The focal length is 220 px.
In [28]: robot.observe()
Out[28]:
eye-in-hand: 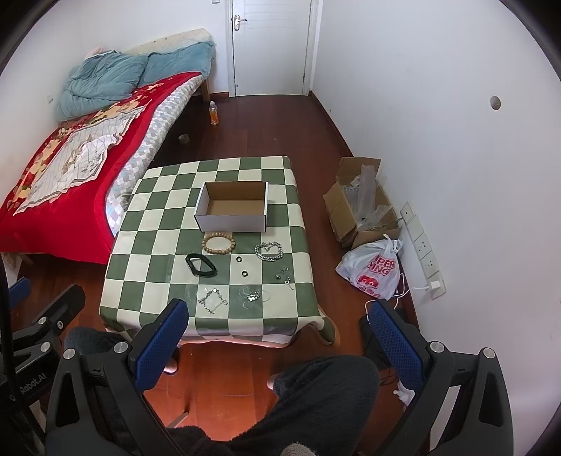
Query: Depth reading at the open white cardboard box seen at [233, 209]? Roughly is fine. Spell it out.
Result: Six hundred twelve millimetres.
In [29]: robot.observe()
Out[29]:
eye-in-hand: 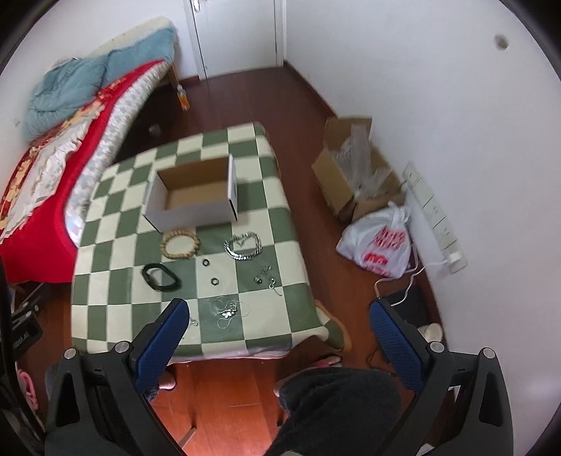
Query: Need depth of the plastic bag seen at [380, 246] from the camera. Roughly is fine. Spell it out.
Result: Six hundred ninety-eight millimetres.
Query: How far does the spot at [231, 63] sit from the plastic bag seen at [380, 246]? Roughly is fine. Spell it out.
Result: Two thousand three hundred seventy-one millimetres.
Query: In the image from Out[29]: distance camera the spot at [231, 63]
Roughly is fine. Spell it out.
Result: One thousand seven hundred fifty-six millimetres.
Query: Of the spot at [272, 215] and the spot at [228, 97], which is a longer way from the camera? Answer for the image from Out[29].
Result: The spot at [228, 97].
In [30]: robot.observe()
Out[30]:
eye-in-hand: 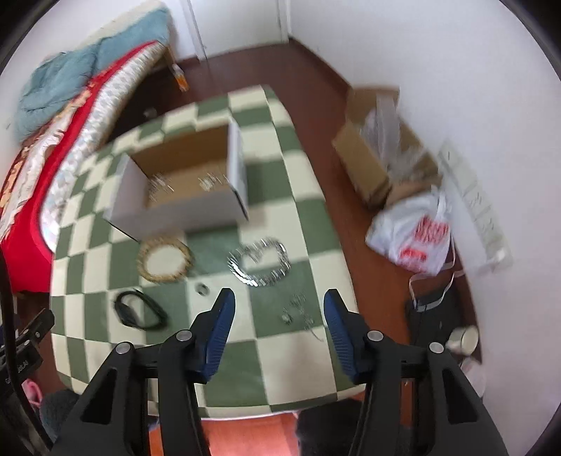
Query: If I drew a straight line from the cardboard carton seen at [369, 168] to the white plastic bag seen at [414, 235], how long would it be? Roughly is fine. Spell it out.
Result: Two hundred sixty-one millimetres.
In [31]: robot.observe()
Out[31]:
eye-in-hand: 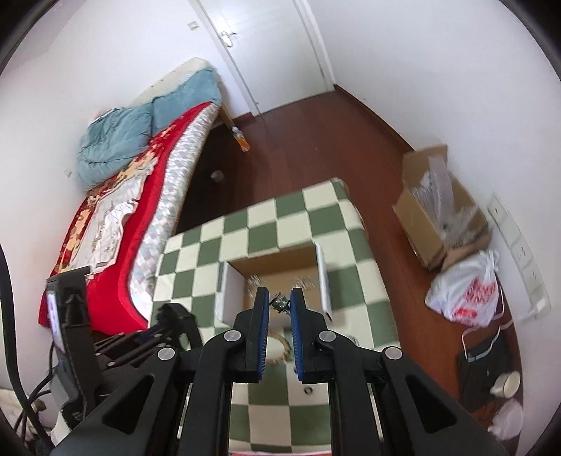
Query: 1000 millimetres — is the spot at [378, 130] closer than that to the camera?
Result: No.
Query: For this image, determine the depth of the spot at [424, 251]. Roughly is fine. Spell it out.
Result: Six hundred forty-nine millimetres.
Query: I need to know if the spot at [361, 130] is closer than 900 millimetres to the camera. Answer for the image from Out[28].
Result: No.
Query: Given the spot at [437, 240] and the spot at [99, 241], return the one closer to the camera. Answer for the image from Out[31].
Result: The spot at [437, 240].
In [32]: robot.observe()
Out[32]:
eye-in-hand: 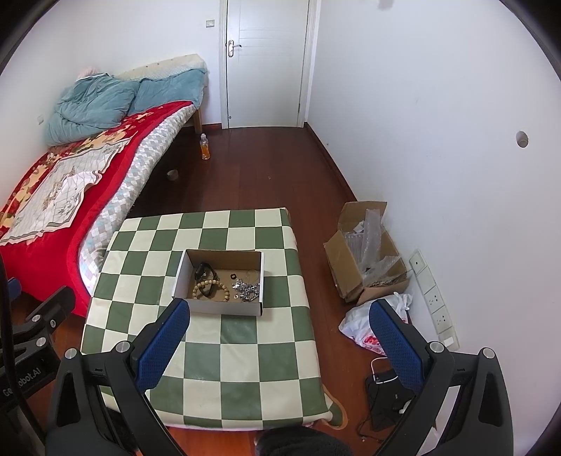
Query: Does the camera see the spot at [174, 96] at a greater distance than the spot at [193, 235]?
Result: Yes.
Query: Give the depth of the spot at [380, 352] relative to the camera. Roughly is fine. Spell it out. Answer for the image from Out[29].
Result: Six hundred seventy-eight millimetres.
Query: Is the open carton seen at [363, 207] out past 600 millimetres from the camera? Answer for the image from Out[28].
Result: Yes.
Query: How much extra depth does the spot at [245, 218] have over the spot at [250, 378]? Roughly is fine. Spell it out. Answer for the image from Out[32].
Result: Two hundred eighty-two millimetres.
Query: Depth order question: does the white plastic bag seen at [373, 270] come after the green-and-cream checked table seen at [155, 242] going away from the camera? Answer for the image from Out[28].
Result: Yes.
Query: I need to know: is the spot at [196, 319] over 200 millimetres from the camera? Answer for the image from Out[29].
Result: Yes.
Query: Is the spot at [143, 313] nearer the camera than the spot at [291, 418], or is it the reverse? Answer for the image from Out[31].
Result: The spot at [291, 418].
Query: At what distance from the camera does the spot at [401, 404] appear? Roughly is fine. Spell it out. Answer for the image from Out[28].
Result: Six hundred forty-two millimetres.
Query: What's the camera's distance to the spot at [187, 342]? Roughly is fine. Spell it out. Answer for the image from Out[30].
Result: Sixty-nine millimetres.
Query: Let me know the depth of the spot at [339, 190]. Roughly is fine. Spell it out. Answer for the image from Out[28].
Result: One thousand thirty-four millimetres.
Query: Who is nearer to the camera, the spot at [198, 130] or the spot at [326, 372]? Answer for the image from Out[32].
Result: The spot at [326, 372].
